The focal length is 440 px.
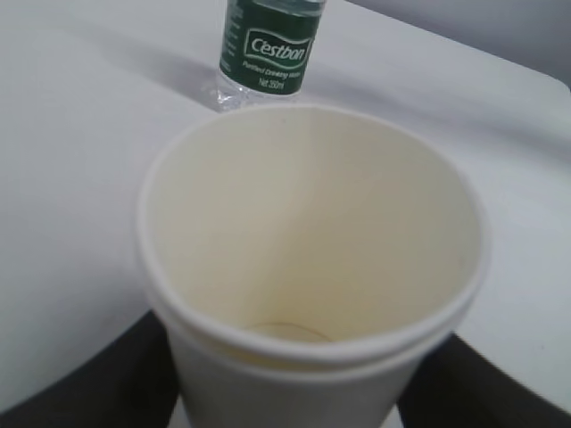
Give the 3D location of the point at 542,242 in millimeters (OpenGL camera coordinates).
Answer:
(160, -27, -277)

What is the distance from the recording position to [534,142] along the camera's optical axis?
15.77 inches

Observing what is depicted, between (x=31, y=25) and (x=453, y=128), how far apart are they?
0.347m

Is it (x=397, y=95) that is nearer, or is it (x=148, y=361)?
(x=148, y=361)

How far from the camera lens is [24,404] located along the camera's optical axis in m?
0.070

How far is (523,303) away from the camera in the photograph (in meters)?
0.229

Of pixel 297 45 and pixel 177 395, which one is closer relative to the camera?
pixel 177 395

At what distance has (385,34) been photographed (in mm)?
550

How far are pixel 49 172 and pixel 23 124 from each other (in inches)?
1.78

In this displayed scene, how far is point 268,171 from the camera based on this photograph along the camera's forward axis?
0.359ft

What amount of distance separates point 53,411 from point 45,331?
10.5 centimetres

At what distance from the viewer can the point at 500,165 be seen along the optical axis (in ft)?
1.138

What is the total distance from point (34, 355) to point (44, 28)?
0.279 meters

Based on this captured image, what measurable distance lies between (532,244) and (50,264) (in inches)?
10.41

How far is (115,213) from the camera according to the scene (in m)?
0.209

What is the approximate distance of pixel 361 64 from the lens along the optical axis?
446 millimetres

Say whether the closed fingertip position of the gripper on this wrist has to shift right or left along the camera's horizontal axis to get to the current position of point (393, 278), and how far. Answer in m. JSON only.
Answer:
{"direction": "right", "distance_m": 0.025}

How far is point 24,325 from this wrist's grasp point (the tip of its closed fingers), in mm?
103

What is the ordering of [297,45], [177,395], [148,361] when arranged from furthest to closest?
1. [297,45]
2. [177,395]
3. [148,361]

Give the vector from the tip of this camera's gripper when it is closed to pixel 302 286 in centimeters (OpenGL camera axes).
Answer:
(0.3, 0.4, -2.1)

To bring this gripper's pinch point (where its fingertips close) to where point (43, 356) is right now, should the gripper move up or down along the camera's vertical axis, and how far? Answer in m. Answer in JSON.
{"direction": "down", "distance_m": 0.022}

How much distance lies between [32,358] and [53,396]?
3.70 inches

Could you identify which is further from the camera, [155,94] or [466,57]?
[466,57]

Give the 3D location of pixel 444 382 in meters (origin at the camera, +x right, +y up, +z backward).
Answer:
(0.031, -0.035, -0.085)

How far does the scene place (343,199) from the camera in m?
0.115

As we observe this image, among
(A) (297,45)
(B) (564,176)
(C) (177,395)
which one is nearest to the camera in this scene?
(C) (177,395)

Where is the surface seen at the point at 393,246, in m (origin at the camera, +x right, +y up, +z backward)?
(0.027, -0.012, -0.109)
